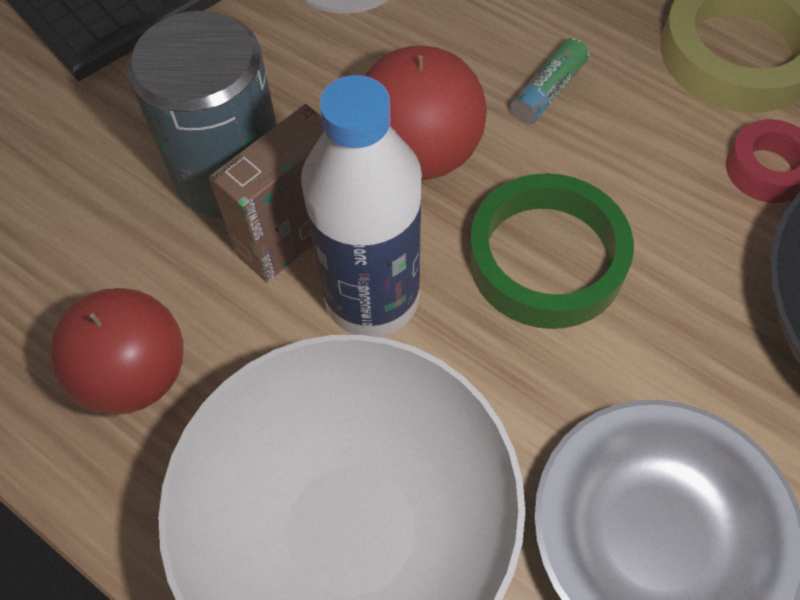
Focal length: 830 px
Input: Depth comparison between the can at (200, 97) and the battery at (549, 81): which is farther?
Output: battery
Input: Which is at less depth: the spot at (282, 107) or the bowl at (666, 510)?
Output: bowl at (666, 510)
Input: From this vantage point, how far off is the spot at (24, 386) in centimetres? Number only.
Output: 48.3
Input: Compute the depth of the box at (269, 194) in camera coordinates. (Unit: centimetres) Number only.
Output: 45.2
